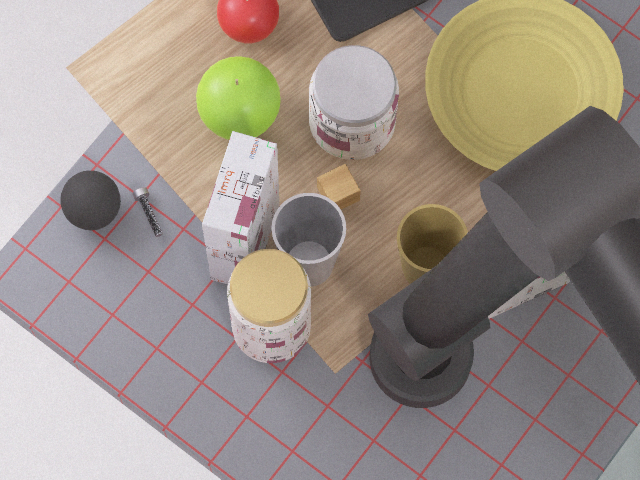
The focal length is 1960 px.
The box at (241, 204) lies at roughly 1.70 m from the camera.
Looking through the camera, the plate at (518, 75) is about 1.92 m away.
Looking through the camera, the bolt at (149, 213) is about 1.87 m away.
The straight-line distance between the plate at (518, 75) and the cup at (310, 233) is 0.27 m.
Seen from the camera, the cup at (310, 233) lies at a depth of 1.85 m.
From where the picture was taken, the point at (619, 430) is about 1.82 m away.
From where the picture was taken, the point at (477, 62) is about 1.92 m away.
